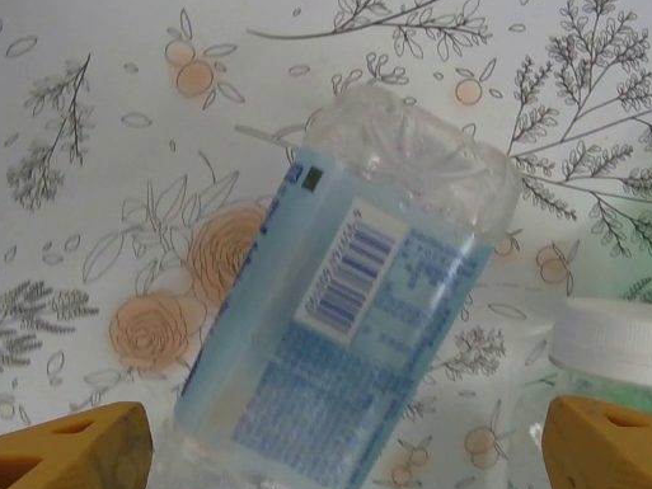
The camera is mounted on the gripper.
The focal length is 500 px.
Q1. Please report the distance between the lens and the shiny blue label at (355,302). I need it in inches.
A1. approx. 4.7 in

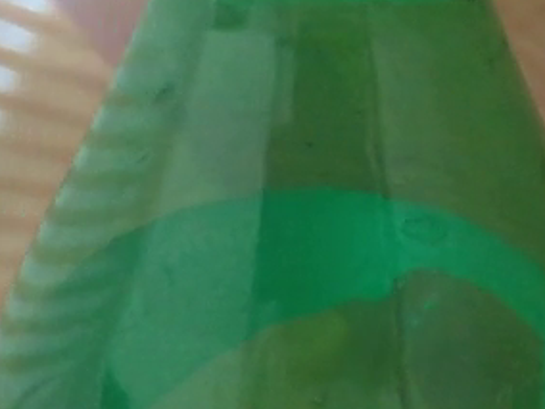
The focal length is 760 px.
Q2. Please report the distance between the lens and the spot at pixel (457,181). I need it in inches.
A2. approx. 2.3 in

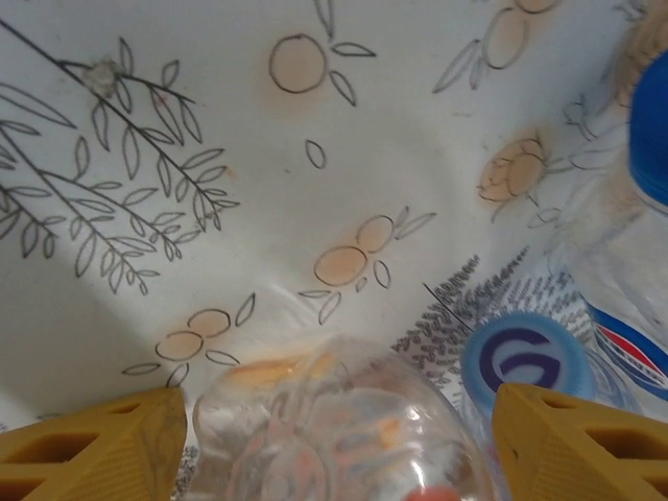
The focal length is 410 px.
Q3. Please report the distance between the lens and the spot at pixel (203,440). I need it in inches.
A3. approx. 4.2 in

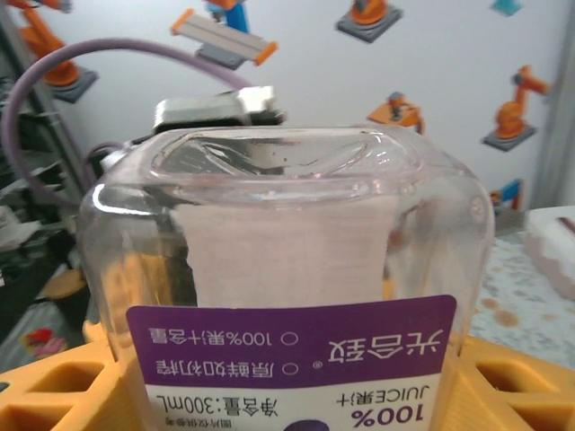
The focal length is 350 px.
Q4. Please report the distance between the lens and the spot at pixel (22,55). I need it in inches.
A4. approx. 23.7 in

